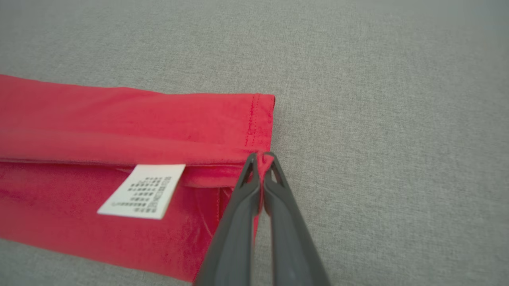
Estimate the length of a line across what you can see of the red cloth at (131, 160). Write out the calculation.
Physical size ≈ 14.1 cm
Edge pixels: (124, 266), (137, 90)
Size in pixels = √((137 - 124)² + (266 - 90)²) = 176 px
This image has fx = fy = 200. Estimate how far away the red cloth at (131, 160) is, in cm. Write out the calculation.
Distance = focal length · physical size / size in pixels = 200 · 14.1 / 176 = 16.0 cm
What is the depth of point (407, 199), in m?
0.142
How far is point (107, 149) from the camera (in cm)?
12.4
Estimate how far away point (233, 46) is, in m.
0.214
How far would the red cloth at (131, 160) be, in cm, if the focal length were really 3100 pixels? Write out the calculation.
Distance = focal length · physical size / size in pixels = 3100 · 14.1 / 176 = 248.4 cm
